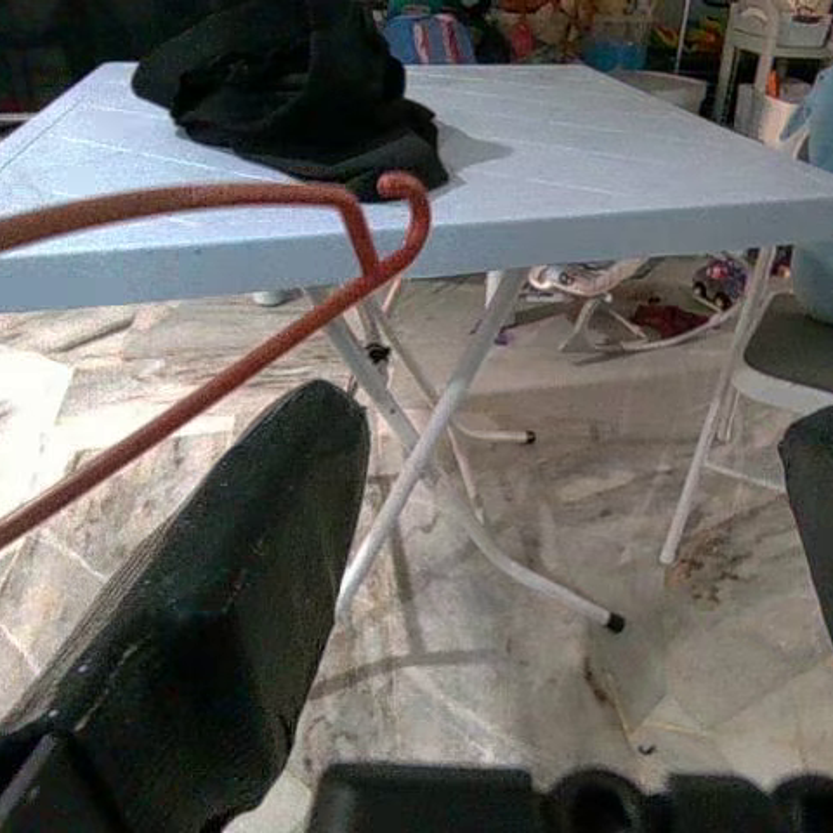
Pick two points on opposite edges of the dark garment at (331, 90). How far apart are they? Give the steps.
Actual size ≈ 23.6 cm
Edge pixels: (175, 37), (434, 126)
Apparent size = √((434 − 175)² + (126 − 37)²) = 274 px
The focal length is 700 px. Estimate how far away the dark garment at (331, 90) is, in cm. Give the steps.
Distance = focal length × actual size ÷ apparent size = 700 × 23.6 ÷ 274 = 60.3 cm
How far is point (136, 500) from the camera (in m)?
1.240
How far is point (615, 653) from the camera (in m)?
1.026
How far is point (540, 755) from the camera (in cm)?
90.2
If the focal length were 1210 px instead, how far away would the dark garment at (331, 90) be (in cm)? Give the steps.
Distance = focal length × actual size ÷ apparent size = 1210 × 23.6 ÷ 274 = 104.2 cm
